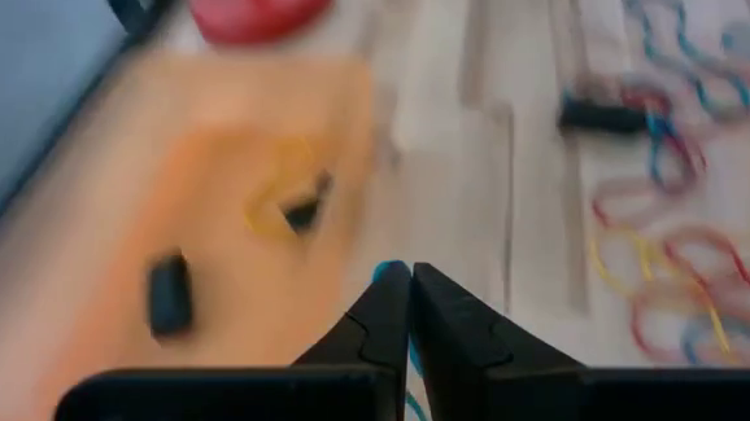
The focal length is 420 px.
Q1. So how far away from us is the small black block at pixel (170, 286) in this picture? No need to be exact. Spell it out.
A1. two hundred fifty-five millimetres

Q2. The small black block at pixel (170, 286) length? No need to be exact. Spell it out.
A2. fifty millimetres

